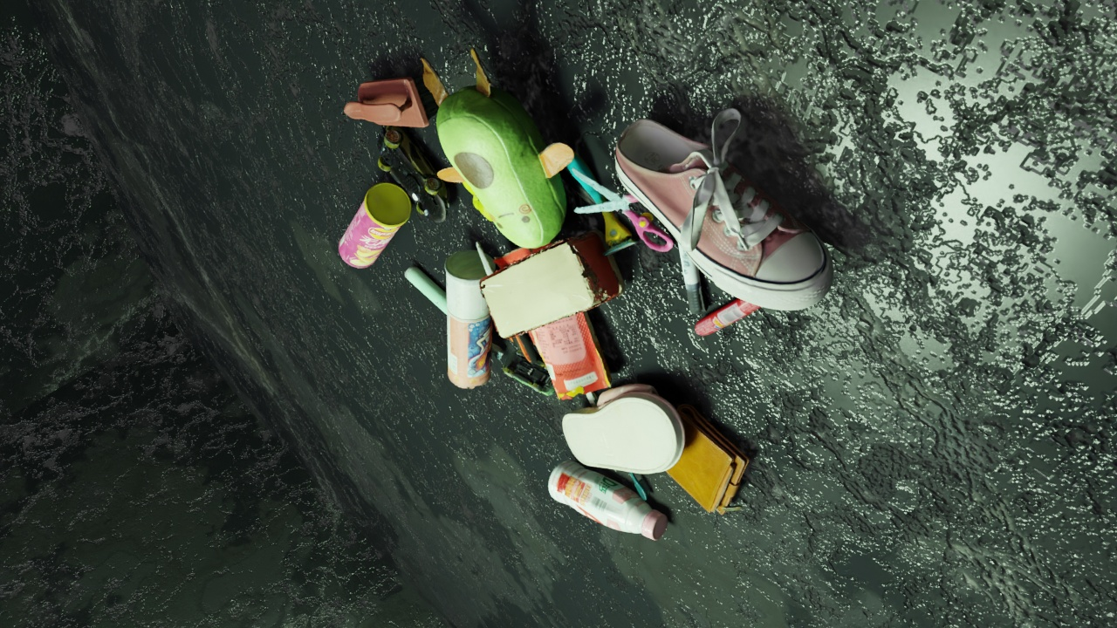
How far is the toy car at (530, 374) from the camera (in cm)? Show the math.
Endpoints: (499, 359), (553, 388)
Real span ≈ 9.0 cm
Span in the image = √((553 - 499)² + (388 - 359)²) = 61 px
Focal length ≈ 800 px
Depth = focal length · real span / span in the image = 800 · 9.0 / 61 = 118.0 cm
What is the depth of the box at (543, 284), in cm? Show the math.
Endpoints: (486, 303), (613, 259)
Real span ≈ 15.9 cm
Span in the image = √((613 - 486)² + (303 - 259)²) = 134 px
Depth = focal length · real span / span in the image = 800 · 15.9 / 134 = 94.9 cm
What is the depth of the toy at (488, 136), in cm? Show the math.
Endpoints: (420, 59), (566, 208)
Real span ≈ 22.8 cm
Span in the image = √((566 - 420)² + (208 - 59)²) = 209 px
Depth = focal length · real span / span in the image = 800 · 22.8 / 209 = 87.3 cm
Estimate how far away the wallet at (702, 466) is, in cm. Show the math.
Endpoints: (679, 406), (740, 509)
Real span ≈ 14.9 cm
Span in the image = √((740 - 679)² + (509 - 406)²) = 120 px
Depth = focal length · real span / span in the image = 800 · 14.9 / 120 = 99.3 cm
